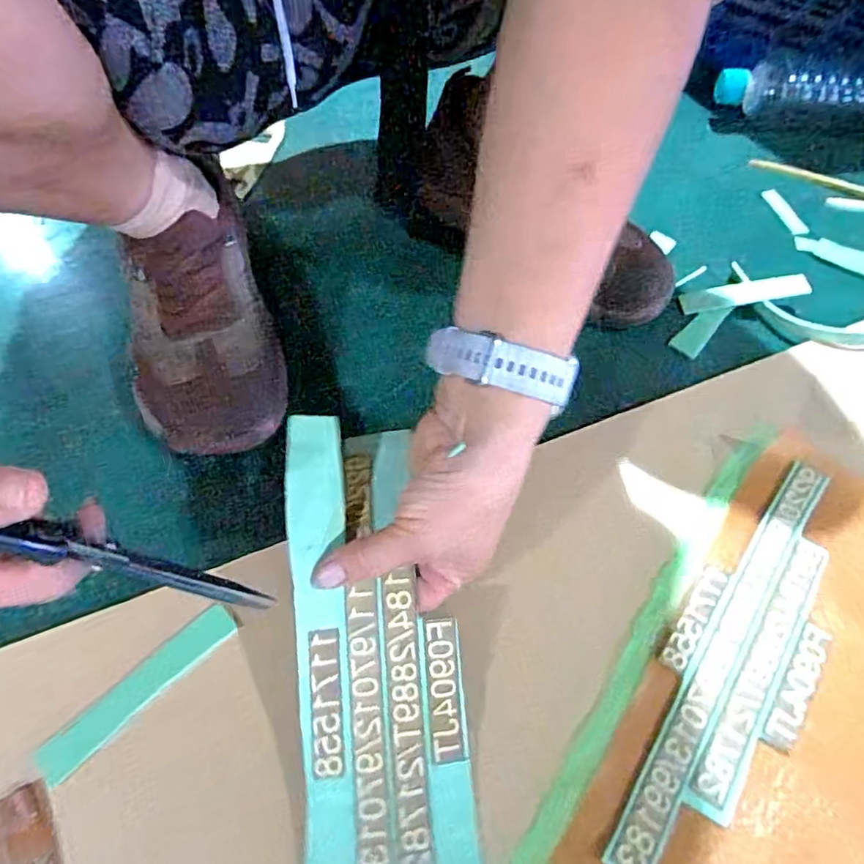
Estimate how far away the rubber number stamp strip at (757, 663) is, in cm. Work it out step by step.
Opposite edges: (823, 549), (705, 817)
True span: about 15.6 cm
Span in pixels = sqrt((823 - 705)^2 + (817 - 549)^2) = 293 px
Focal length: about 560 px
Distance from the camera = focal length * true span / span in pixels = 560 * 15.6 / 293 = 29.8 cm
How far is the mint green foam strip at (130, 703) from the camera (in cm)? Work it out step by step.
Opposite edges: (39, 774), (229, 611)
True span: about 13.3 cm
Span in pixels = sqrt((229 - 39)^2 + (774 - 611)^2) = 250 px
Distance from the camera = focal length * true span / span in pixels = 560 * 13.3 / 250 = 29.8 cm
